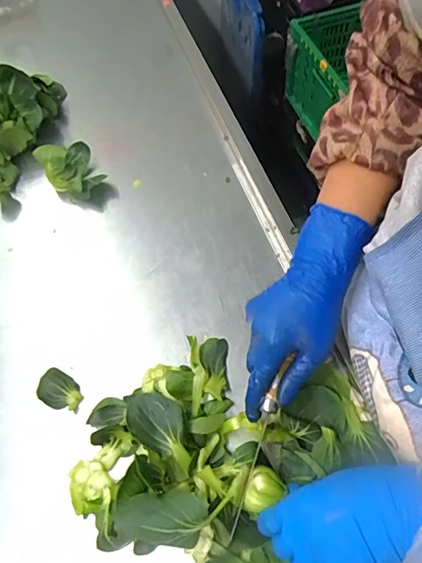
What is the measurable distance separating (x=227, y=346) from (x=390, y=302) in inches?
8.12

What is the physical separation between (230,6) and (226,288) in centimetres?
111.8

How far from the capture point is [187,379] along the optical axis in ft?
1.404

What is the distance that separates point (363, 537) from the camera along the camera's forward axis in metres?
0.272

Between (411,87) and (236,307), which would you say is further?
(236,307)

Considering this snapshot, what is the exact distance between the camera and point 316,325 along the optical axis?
1.178 ft

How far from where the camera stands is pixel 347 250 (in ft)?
1.191

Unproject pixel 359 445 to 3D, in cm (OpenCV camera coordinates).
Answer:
(13.3, 14.6, 38.5)

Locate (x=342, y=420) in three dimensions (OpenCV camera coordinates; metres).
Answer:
(0.119, 0.126, 0.393)

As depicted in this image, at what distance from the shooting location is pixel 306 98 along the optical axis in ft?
4.042

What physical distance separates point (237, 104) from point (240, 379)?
3.598ft

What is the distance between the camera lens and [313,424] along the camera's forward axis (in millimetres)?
390

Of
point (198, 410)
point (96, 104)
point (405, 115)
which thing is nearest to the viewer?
point (405, 115)

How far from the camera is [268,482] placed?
348 millimetres

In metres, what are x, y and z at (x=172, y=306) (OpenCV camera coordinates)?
(-0.041, 0.027, 0.479)

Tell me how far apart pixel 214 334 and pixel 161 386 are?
7.5cm

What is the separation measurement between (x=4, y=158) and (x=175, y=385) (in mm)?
381

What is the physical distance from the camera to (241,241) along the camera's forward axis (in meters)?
0.517

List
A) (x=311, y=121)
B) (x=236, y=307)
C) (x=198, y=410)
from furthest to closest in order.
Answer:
(x=311, y=121), (x=236, y=307), (x=198, y=410)

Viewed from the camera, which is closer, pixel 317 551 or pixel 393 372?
pixel 317 551

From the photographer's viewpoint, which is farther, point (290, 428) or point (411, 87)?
point (290, 428)

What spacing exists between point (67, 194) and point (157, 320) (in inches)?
8.35

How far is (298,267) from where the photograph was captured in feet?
1.250
